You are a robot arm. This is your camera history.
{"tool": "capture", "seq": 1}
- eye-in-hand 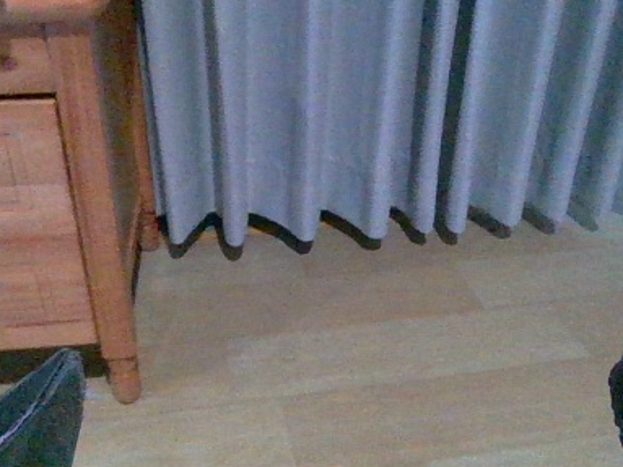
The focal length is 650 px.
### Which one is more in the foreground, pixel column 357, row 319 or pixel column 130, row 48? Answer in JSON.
{"estimate": "pixel column 130, row 48"}

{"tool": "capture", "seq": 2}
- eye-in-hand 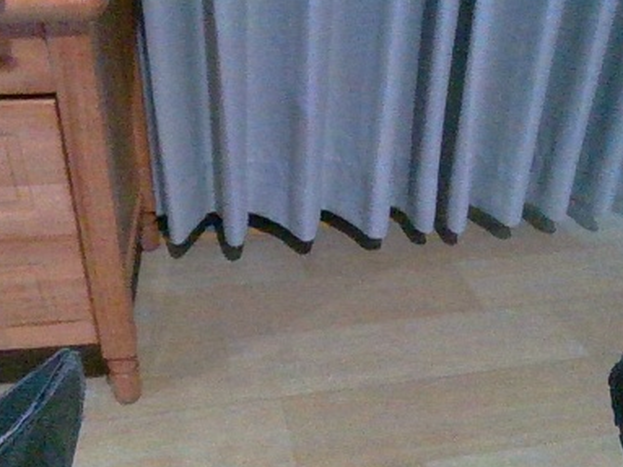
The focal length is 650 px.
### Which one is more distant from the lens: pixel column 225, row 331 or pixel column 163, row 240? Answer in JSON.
{"estimate": "pixel column 163, row 240"}

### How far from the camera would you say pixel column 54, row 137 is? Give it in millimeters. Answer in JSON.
{"estimate_mm": 623}

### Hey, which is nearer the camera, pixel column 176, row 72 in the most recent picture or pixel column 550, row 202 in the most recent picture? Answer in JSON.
{"estimate": "pixel column 176, row 72 in the most recent picture"}

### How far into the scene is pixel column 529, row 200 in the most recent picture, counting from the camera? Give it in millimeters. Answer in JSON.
{"estimate_mm": 1178}

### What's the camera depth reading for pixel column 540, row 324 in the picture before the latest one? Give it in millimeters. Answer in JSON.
{"estimate_mm": 1031}

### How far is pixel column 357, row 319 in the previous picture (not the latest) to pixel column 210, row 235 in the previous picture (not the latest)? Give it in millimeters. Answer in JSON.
{"estimate_mm": 347}

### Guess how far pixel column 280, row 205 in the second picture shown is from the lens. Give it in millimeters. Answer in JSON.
{"estimate_mm": 1058}

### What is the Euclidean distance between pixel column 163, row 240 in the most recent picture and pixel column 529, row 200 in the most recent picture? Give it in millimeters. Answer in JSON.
{"estimate_mm": 665}

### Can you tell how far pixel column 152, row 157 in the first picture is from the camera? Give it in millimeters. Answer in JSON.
{"estimate_mm": 1013}

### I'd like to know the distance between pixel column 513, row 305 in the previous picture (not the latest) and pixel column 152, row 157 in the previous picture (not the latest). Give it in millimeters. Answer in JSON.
{"estimate_mm": 629}

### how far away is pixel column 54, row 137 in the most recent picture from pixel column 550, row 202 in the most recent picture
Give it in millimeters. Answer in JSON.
{"estimate_mm": 838}

